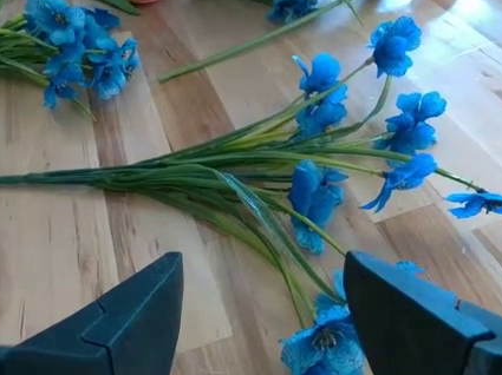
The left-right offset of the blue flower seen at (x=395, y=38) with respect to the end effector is 7.5 centimeters right.
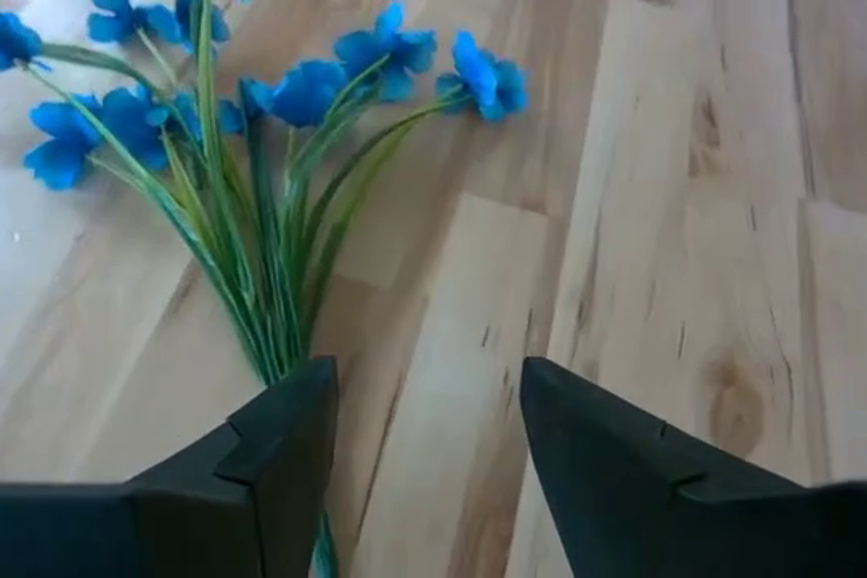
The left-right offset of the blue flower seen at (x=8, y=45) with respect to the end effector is 14.6 centimeters left.
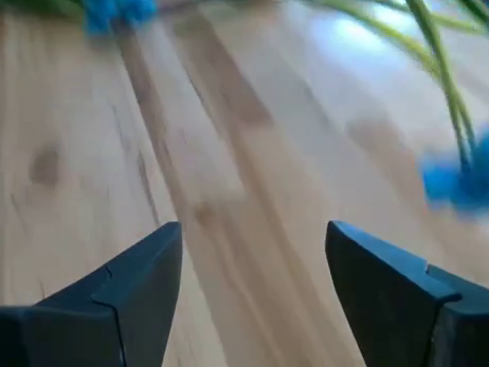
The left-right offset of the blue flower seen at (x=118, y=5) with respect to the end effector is 10.4 centimeters left.
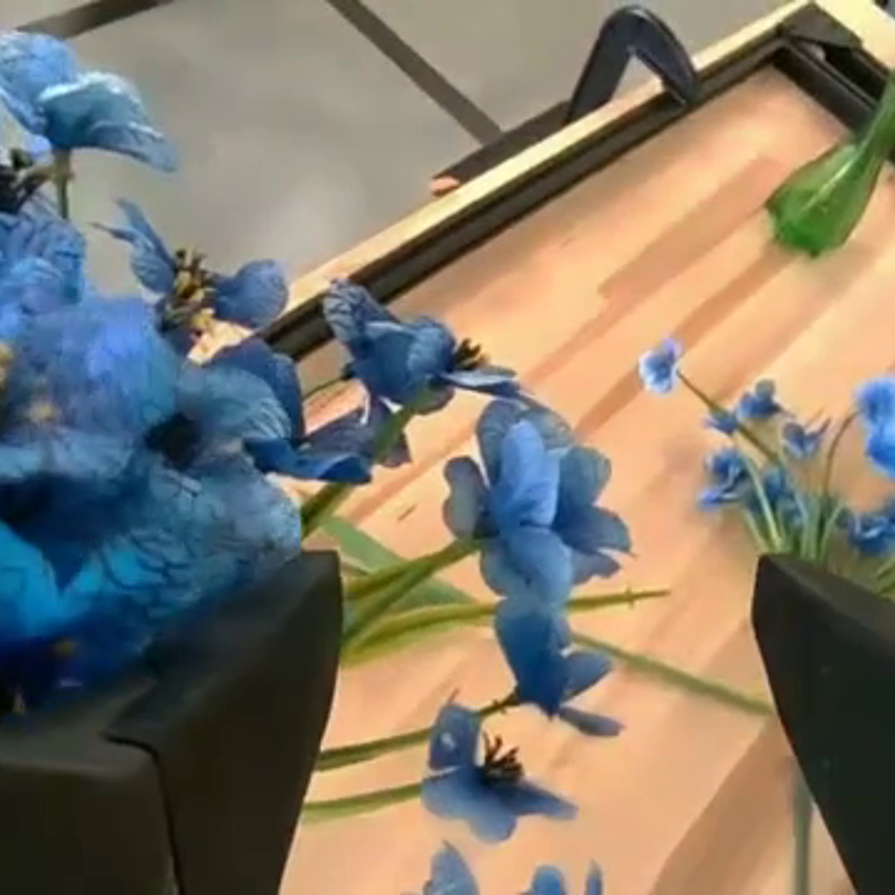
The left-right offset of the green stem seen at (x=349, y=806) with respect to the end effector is 7.3 centimeters left.
